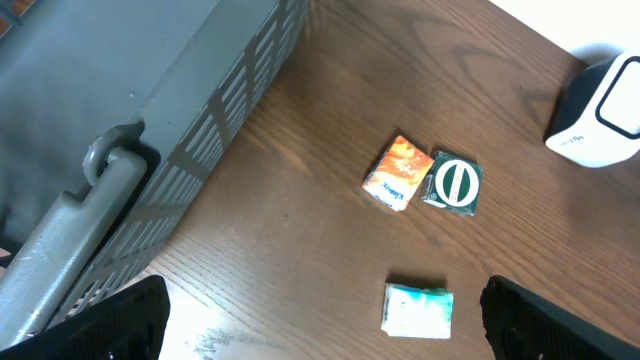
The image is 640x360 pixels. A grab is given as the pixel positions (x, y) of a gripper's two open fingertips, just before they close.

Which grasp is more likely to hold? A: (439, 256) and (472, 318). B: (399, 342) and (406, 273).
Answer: B

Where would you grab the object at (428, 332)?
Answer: [[408, 340], [412, 276]]

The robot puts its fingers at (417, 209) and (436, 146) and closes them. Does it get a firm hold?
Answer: Yes

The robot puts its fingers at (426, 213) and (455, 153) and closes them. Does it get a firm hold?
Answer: Yes

